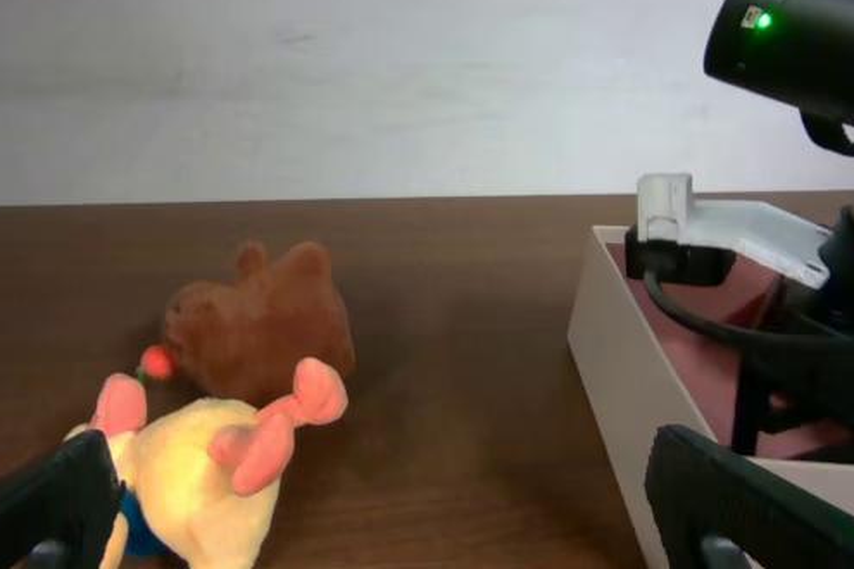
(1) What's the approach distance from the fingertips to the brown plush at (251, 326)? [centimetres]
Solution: Estimated 20.2 centimeters.
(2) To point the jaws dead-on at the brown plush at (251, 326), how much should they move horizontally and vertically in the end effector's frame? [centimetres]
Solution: It's 7.9 centimeters to the left and 10.5 centimeters down in the gripper's frame.
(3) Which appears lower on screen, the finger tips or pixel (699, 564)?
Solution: In the frame, pixel (699, 564) appears lower than the finger tips.
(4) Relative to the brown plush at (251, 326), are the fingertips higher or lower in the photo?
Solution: The fingertips are lower in the photo.
